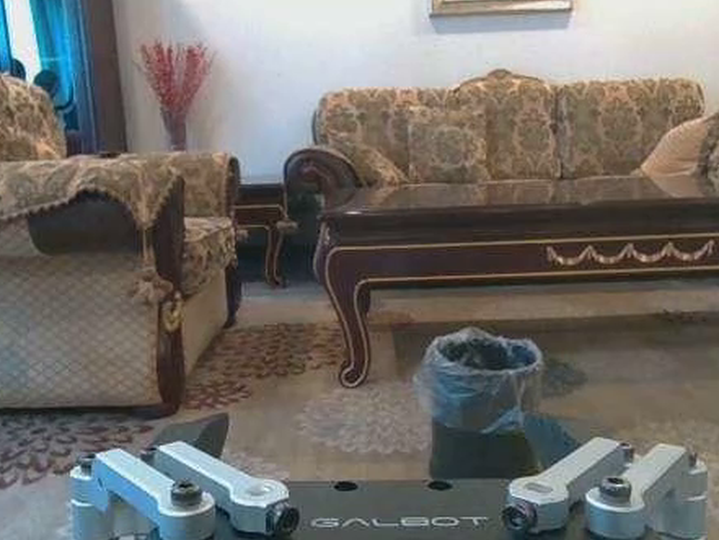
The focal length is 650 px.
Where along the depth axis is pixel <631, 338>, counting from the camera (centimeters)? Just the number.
217.3
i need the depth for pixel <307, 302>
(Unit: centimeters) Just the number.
283.0
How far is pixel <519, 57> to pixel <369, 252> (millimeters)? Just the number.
2385
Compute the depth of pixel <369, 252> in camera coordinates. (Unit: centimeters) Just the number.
177.1
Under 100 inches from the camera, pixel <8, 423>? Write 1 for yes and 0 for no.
1
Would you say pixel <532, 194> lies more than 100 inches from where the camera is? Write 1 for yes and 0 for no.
0
